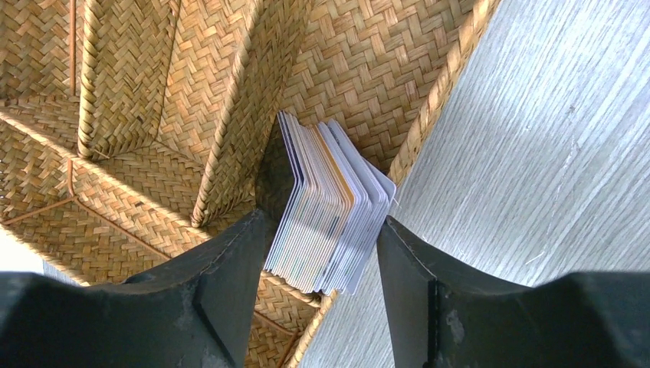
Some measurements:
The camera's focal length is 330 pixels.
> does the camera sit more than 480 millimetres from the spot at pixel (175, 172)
No
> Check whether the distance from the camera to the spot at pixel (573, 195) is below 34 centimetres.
Yes
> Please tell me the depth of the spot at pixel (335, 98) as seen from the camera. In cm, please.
The spot at pixel (335, 98) sits about 19.7 centimetres away.
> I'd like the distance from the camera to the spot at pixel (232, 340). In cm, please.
Depth: 10.2 centimetres.
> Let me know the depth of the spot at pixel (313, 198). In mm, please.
It's 136 millimetres away.
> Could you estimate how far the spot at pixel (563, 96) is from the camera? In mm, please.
163 millimetres or so.
